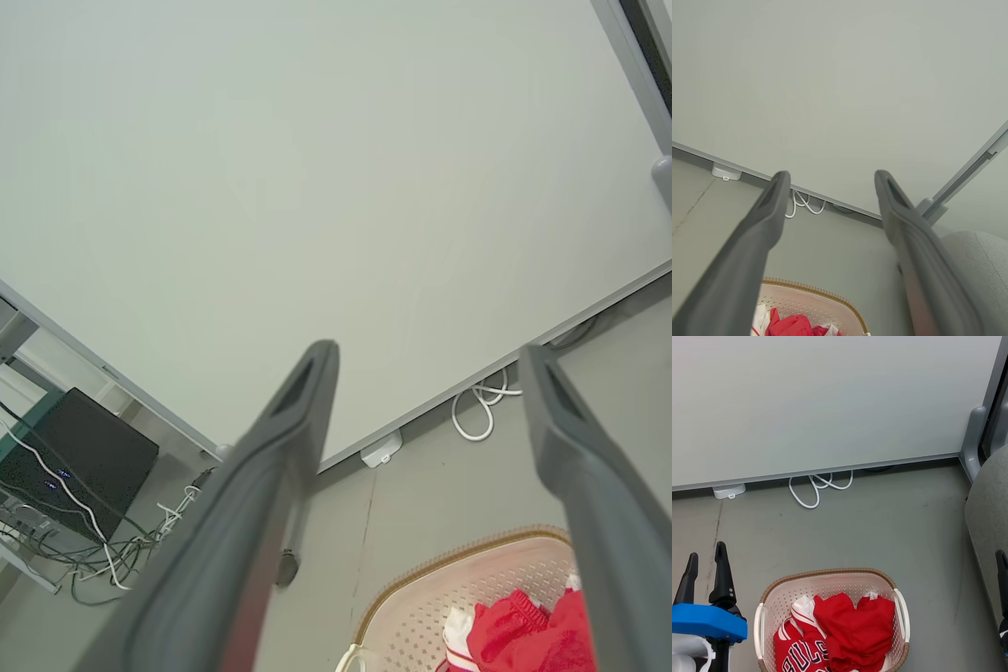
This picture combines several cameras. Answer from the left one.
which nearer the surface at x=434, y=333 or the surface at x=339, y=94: the surface at x=339, y=94
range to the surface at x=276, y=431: 84 millimeters
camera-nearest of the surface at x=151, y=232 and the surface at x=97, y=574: the surface at x=151, y=232
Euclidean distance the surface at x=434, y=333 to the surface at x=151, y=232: 477 millimeters
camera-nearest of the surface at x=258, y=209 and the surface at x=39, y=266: the surface at x=258, y=209
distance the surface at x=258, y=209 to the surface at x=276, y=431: 678 millimeters
